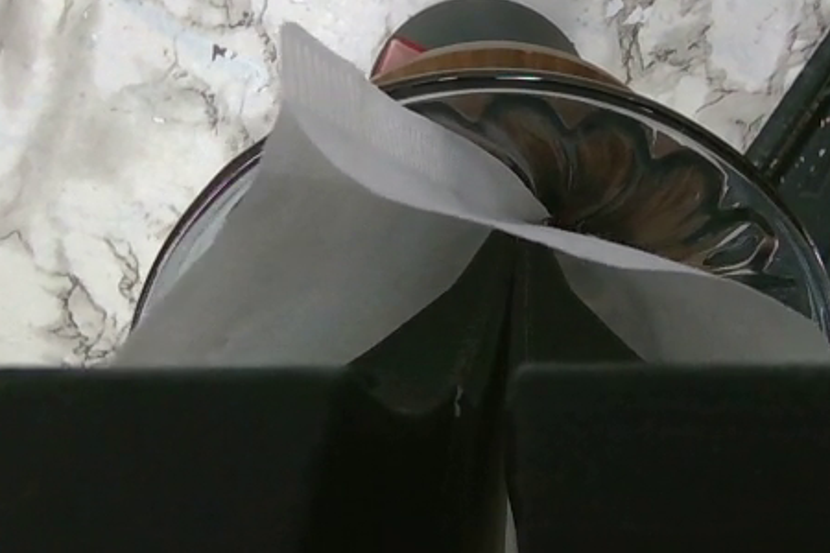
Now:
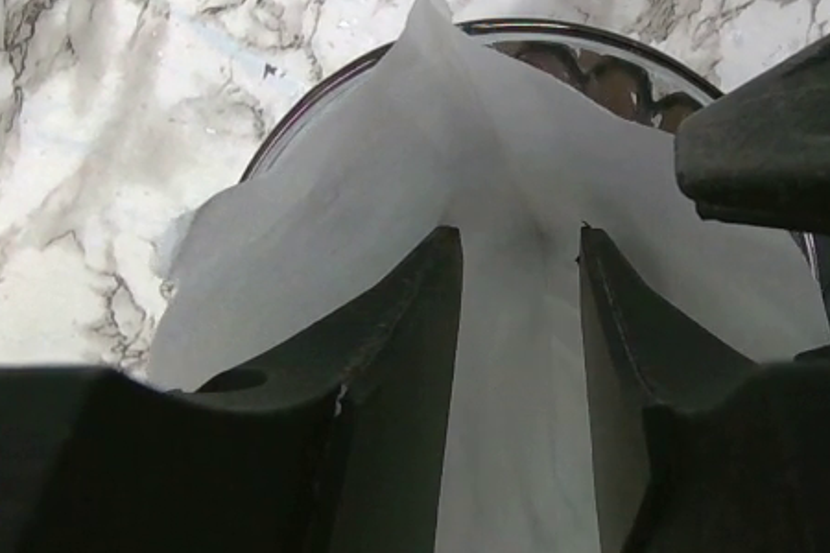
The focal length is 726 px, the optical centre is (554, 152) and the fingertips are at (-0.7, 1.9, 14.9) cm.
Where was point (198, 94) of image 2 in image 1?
[141, 81]
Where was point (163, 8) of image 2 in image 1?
out of view
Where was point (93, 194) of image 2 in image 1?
[35, 191]
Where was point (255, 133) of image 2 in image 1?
[207, 121]
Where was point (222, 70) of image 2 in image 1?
[165, 54]
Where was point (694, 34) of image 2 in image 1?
out of view
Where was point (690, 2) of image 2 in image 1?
out of view
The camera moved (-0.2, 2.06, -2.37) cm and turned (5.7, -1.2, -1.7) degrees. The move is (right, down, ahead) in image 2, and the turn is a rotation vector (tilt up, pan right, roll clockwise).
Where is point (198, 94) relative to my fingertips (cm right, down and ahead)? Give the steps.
Same point in image 1: (141, 81)
Lens distortion: small
Without the rotation = (141, 81) rotated by (-5.7, 1.2, 1.7) degrees = (164, 142)
Shift in y = 142 - 94 = 48 px
Pixels from centre = 142 - 152 = -10 px
Depth = (focal length * move down - pixels from centre * move ahead) / shift = (726 * 2.06 - (-10) * (-2.37)) / 48 = (1495.56 - 23.7) / 48 = 1471.86 / 48 = 30.7 cm
Right of the camera = (x - centre x) * depth / focal length = (198 - 554) * 30.7 / 726 = -15.1 cm
Down from the camera = (y - centre y) * depth / focal length = (94 - 152) * 30.7 / 726 = -2.5 cm
Offset = (right, down, depth) - fingertips = (-15.1, -2.5, 30.7) - (-0.7, 1.9, 14.9) = (-14.4, -4.4, 15.8) cm
Would closing now pinch that exact spot? no
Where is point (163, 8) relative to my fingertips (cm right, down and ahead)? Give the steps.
Same point in image 1: out of view, so can't triangulate
Depth by eye: about 30.6 cm
Right of the camera: about -16.7 cm
Down from the camera: about -6.2 cm
Offset = (right, down, depth) - fingertips = (-16.7, -6.2, 30.6) - (-0.7, 1.9, 14.9) = (-16.0, -8.1, 15.7) cm
Would closing now pinch that exact spot? no
